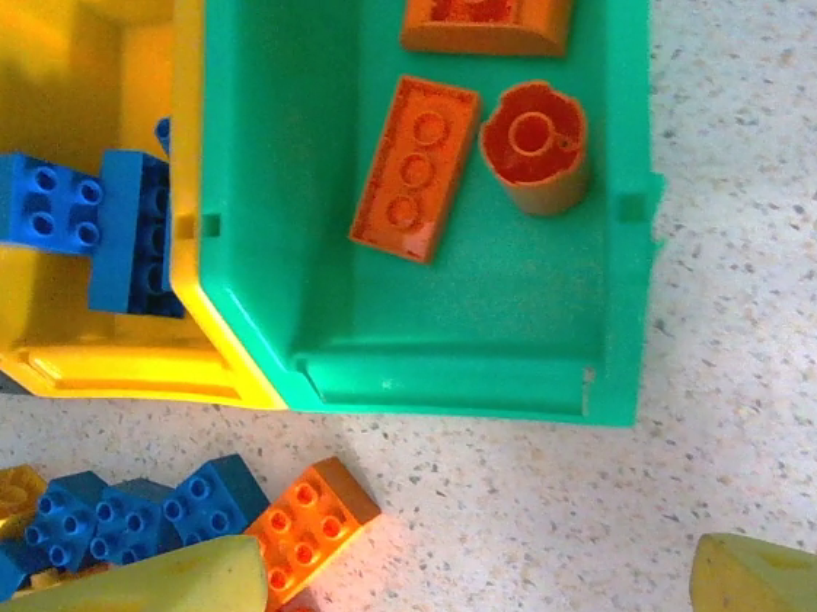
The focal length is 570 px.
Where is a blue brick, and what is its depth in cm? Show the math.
Position in the image: (50, 201)
Endpoints: (47, 249), (53, 164)
Size in pixels = sqrt((53 - 47)^2 + (249 - 164)^2) = 85 px
Actual size ≈ 3.2 cm
Distance from the camera = focal length * actual size / size in pixels = 570 * 3.2 / 85 = 21.5 cm
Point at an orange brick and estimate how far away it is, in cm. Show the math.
Position in the image: (425, 146)
Endpoints: (390, 253), (444, 85)
Size in pixels = sqrt((444 - 390)^2 + (253 - 85)^2) = 176 px
Actual size ≈ 6.4 cm
Distance from the camera = focal length * actual size / size in pixels = 570 * 6.4 / 176 = 20.7 cm
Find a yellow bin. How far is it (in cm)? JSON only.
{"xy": [85, 61], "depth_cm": 24.3}
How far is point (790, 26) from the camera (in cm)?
19.0
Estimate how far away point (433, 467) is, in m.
0.225
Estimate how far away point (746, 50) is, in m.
0.194
